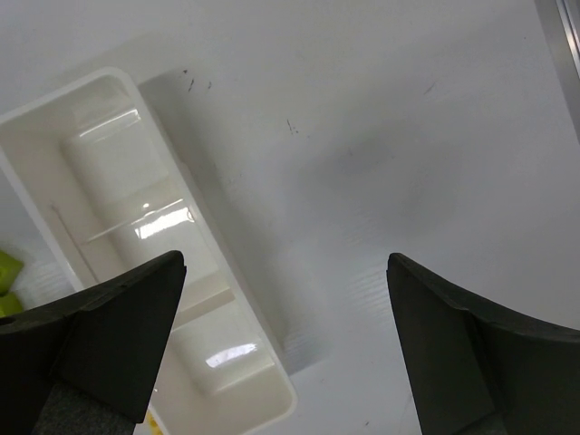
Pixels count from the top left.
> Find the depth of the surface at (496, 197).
12.3 inches
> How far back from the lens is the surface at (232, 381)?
12.2 inches
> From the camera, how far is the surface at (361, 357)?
12.6 inches
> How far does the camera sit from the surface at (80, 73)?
10.8 inches
